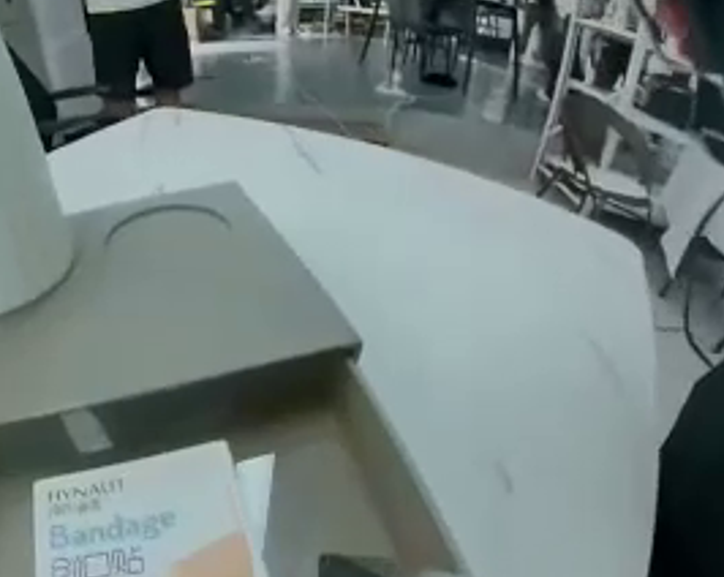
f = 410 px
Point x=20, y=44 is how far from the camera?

About 142.0 cm.

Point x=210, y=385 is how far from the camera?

About 16.8 cm.

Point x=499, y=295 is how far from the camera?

About 35.7 cm.

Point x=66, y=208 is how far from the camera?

About 36.2 cm.

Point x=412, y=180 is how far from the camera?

About 49.9 cm.

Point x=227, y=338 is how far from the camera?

About 18.4 cm.

